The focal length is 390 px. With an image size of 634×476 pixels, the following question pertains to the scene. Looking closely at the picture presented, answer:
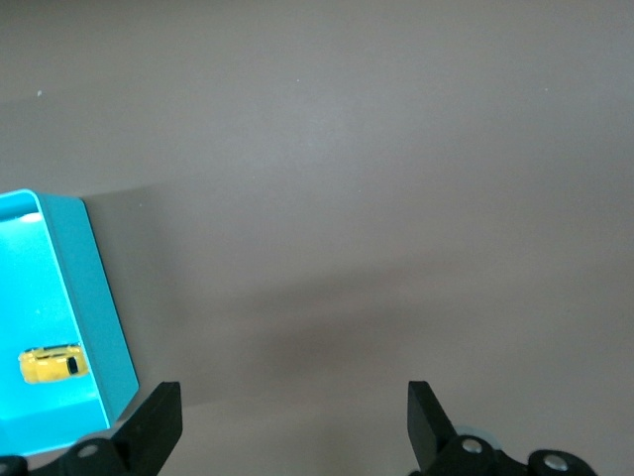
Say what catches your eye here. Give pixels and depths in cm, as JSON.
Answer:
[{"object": "car", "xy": [54, 364], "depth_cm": 52.9}]

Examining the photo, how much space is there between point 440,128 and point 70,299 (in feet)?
1.703

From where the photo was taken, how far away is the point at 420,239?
546 mm

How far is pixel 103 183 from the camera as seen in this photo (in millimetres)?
534

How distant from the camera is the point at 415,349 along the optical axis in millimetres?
569

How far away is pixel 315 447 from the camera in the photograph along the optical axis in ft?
1.937

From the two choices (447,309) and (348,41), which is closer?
(348,41)

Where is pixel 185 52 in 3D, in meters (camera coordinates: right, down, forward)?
(-0.180, -0.254, 0.509)

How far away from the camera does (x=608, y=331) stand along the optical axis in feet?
1.854

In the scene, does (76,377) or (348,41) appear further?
(76,377)

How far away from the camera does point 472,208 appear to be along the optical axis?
0.540 metres

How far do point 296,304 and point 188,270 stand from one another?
0.163 metres

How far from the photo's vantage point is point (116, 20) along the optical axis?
504 millimetres

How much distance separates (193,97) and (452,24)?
35.9 centimetres

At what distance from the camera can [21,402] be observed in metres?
0.573

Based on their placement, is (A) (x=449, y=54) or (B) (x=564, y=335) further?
(B) (x=564, y=335)

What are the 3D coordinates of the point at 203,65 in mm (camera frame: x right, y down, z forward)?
(-156, -236, 512)

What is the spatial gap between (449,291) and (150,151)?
0.466 m
